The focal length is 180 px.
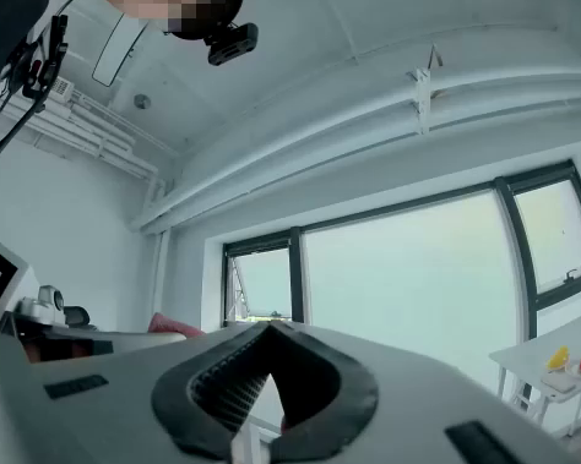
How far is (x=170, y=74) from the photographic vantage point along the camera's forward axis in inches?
53.13

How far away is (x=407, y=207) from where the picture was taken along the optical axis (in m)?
1.252

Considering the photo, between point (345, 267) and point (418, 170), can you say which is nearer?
point (418, 170)

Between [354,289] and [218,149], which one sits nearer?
[354,289]

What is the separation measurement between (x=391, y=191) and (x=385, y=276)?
59.6cm

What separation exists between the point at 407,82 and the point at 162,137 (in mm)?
2891

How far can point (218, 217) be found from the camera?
1.784 metres

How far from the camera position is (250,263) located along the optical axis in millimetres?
1963

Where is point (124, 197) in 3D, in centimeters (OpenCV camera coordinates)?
(-224.4, -46.2, 191.2)

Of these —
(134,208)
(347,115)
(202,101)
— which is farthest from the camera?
(134,208)

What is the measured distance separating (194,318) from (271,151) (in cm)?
170.8

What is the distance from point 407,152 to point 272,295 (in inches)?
66.99

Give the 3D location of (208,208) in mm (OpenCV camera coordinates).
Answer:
(-719, -206, 1527)

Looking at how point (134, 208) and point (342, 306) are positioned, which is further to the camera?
point (134, 208)

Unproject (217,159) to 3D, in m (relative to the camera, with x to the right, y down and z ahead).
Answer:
(-0.816, -0.825, 1.904)

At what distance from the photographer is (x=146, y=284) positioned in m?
1.981

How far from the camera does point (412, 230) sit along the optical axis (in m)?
1.243

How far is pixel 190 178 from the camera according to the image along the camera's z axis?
2118 millimetres

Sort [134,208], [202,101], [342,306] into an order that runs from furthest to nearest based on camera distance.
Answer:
[134,208] → [202,101] → [342,306]

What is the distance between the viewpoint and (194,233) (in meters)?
1.947

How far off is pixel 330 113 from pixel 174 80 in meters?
1.926

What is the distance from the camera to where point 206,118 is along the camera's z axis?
6.468ft

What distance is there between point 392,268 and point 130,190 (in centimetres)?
315.7
